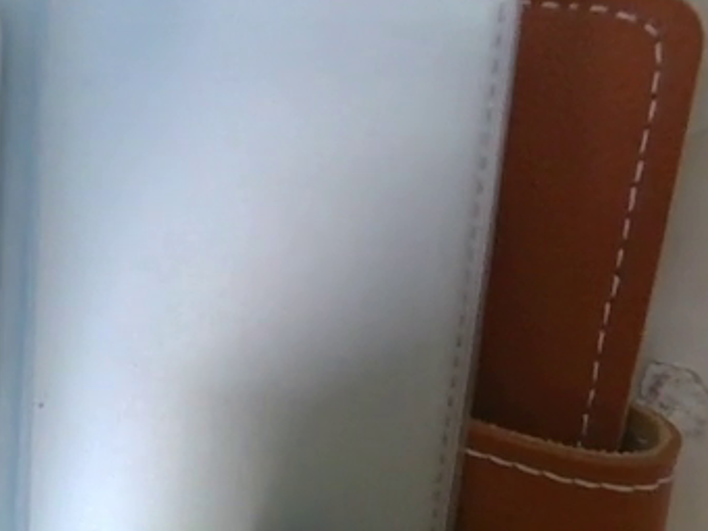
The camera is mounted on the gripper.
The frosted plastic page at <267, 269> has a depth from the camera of 9 cm.
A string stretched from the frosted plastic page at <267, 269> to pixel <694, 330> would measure 5 cm.
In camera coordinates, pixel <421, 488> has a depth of 8 cm.
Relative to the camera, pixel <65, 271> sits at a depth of 9 cm.
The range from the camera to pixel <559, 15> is 8 cm.
